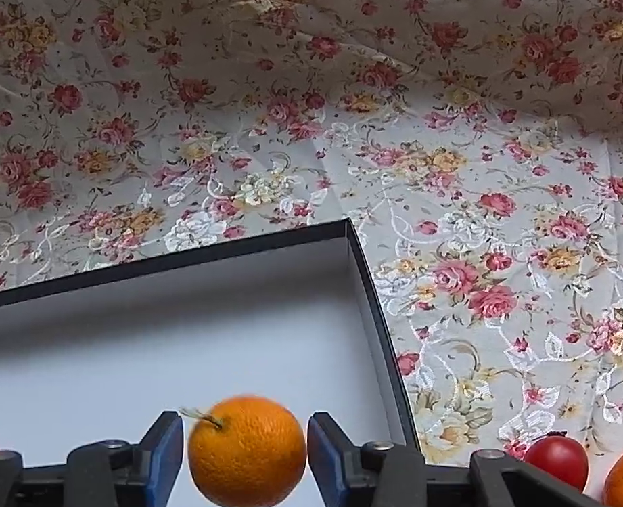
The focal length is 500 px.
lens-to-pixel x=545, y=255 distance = 29.8 cm
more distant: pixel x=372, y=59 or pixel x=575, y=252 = pixel x=372, y=59
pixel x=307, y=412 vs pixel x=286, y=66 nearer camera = pixel x=307, y=412
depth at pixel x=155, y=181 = 39.4 cm
